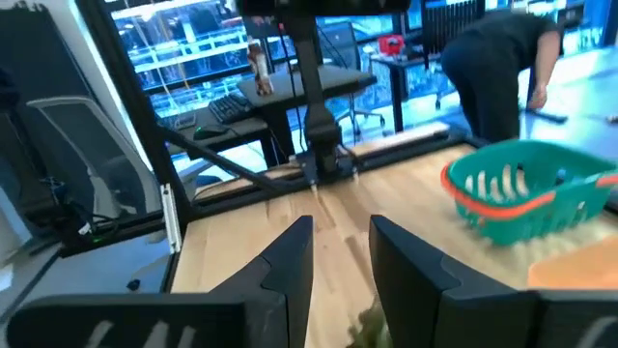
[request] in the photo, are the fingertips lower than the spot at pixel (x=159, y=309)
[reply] no
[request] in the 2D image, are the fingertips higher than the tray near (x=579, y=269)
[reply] yes
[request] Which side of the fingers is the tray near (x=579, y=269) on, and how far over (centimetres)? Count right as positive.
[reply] 32.0
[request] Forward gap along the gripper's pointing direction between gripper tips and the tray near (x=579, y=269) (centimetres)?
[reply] 22.5
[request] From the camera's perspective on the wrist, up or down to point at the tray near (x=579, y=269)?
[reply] down
